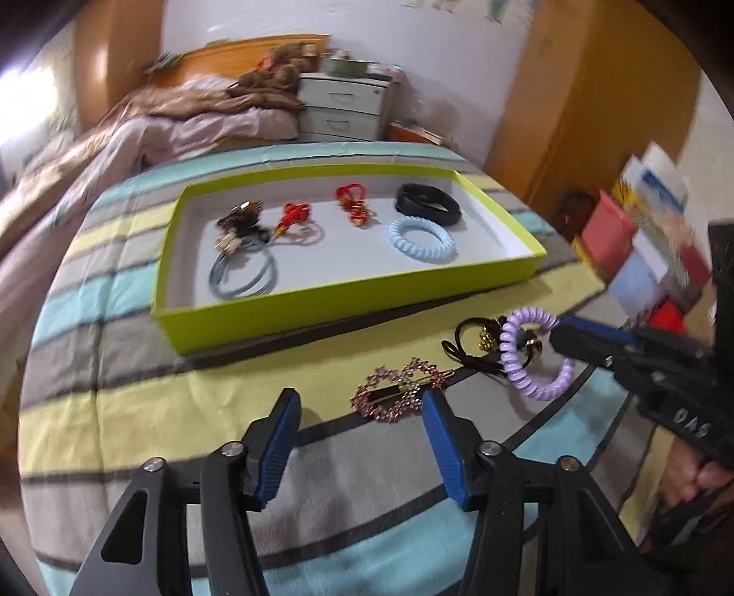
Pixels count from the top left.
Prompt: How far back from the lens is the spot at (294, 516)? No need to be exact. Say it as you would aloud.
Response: ten centimetres

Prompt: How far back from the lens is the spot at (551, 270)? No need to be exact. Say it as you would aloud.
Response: twenty-four centimetres

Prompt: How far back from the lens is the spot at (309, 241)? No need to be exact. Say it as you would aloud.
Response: twenty centimetres

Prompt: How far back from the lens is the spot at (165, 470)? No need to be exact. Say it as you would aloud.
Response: six centimetres

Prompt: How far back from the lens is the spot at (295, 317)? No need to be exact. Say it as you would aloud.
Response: fourteen centimetres

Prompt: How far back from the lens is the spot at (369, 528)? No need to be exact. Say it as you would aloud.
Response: ten centimetres

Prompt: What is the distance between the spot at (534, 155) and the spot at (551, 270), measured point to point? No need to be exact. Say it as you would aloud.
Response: eighty-five centimetres

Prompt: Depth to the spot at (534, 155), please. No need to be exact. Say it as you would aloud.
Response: seventy-five centimetres

